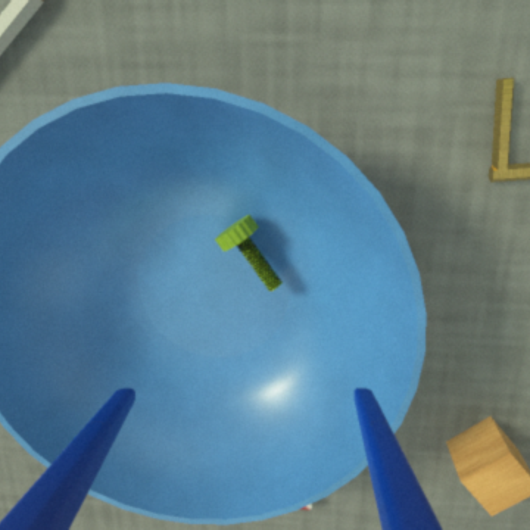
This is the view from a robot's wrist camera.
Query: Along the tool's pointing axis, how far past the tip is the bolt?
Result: 106 mm
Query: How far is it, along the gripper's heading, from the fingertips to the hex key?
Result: 109 mm
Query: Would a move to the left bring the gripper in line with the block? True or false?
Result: false
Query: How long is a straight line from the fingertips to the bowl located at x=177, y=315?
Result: 137 mm
